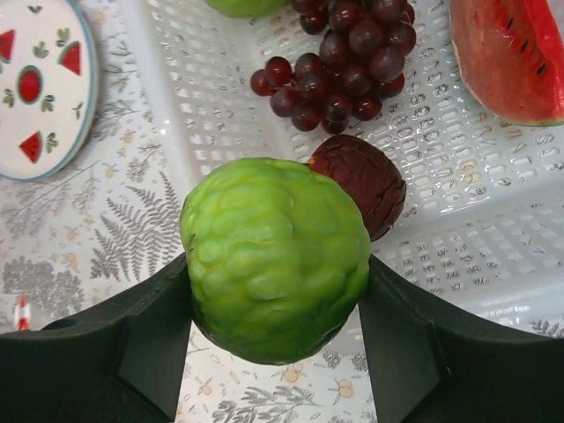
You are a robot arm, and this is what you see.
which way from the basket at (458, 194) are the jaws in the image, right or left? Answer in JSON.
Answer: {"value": "left"}
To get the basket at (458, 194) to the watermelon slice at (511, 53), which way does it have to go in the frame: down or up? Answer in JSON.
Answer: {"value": "up"}
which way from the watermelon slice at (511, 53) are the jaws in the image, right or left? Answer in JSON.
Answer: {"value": "left"}
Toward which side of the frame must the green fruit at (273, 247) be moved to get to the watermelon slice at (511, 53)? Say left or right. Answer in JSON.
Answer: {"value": "right"}
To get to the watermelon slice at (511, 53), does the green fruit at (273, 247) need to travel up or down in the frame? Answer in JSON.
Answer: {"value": "up"}
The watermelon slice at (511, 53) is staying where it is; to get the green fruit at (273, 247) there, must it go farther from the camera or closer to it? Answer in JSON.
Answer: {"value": "farther"}
